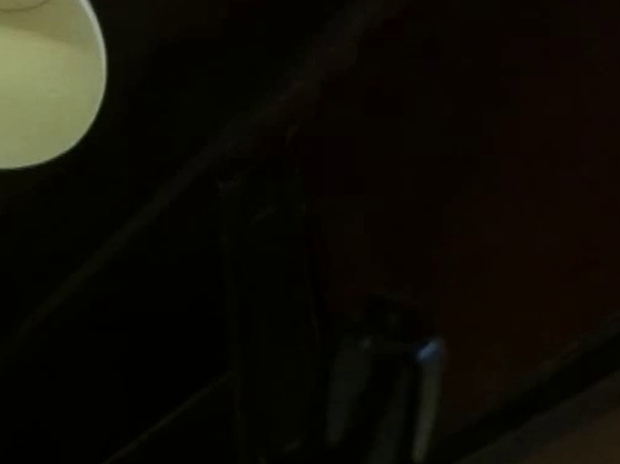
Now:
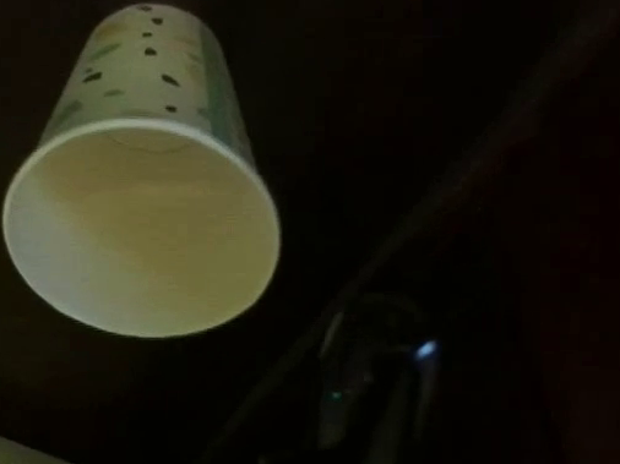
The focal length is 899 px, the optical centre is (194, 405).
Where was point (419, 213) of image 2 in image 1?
[238, 127]
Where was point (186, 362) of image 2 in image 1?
out of view
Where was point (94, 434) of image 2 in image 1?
out of view
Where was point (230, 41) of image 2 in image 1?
out of view
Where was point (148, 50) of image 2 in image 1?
out of view
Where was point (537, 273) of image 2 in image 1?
[331, 184]
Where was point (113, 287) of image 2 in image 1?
out of view
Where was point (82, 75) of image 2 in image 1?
out of view
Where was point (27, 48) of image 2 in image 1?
out of view
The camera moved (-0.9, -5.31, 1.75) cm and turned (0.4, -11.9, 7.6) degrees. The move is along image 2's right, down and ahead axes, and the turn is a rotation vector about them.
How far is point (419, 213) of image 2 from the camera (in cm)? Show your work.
Match in image 1: (238, 127)
Lens distortion: small
Without the rotation = (238, 127) rotated by (-0.4, 11.9, -7.6) degrees = (391, 110)
Parallax in y = 110 - 213 = -103 px
Pixels from centre = 110 - 405 = -295 px
Depth = (focal length * move down - pixels from centre * move ahead) / parallax = (899 * (-5.31) - (-295) * 1.75) / (-103) = (-4773.69 - (-516.25)) / (-103) = -4257.44 / (-103) = 41.3 cm
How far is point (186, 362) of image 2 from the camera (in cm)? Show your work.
Match in image 1: out of view, so can't triangulate
Estimated depth ≈ 48.6 cm
